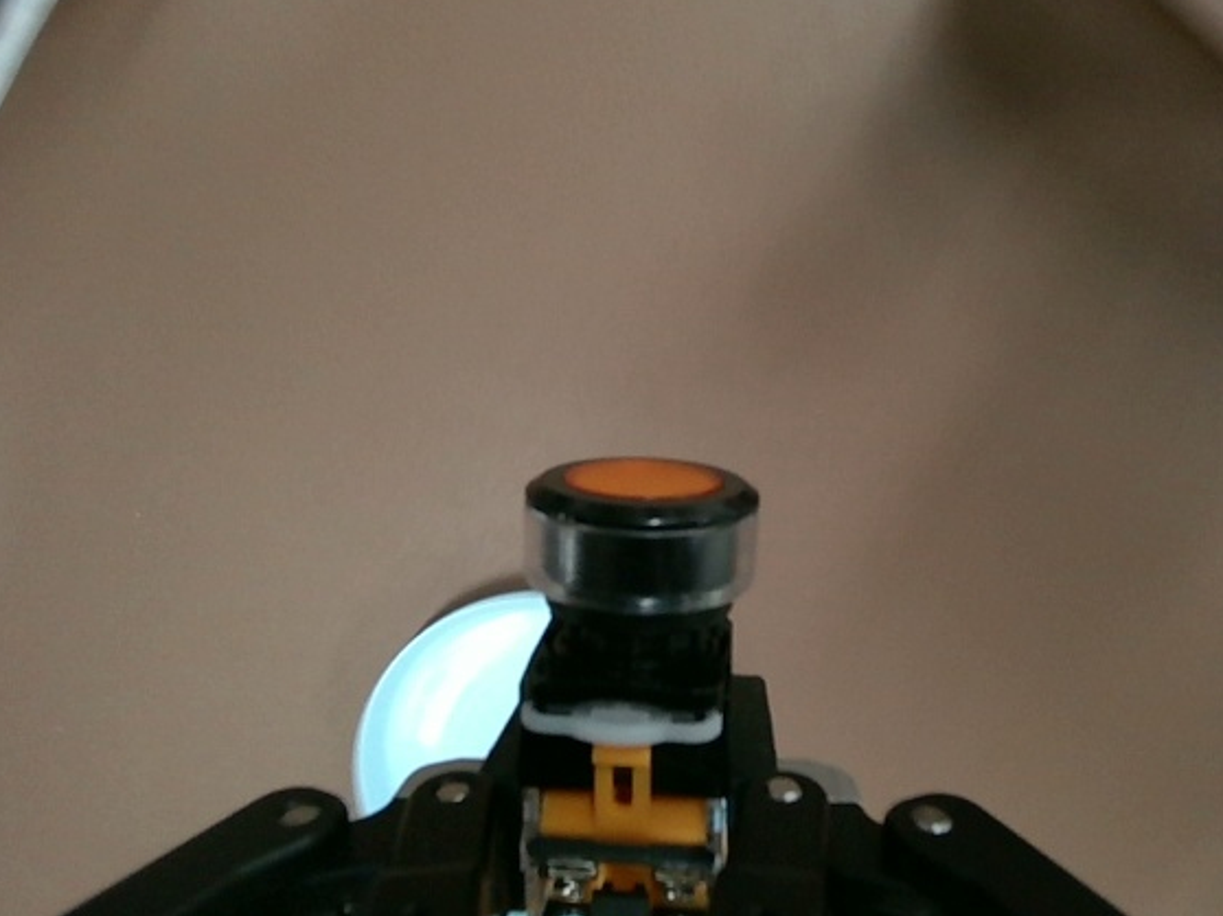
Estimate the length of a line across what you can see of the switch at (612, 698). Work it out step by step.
Actual size ≈ 2.8 cm
Edge pixels: (523, 696), (726, 702)
Size in pixels = sqrt((726 - 523)^2 + (702 - 696)^2) = 203 px
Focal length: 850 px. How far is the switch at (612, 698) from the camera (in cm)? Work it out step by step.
Depth = focal length * actual size / size in pixels = 850 * 2.8 / 203 = 11.7 cm
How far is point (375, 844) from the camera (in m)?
0.113
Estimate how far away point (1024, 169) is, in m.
0.388
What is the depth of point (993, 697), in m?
0.422
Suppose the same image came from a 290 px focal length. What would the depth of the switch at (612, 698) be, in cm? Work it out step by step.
Depth = focal length * actual size / size in pixels = 290 * 2.8 / 203 = 4.0 cm
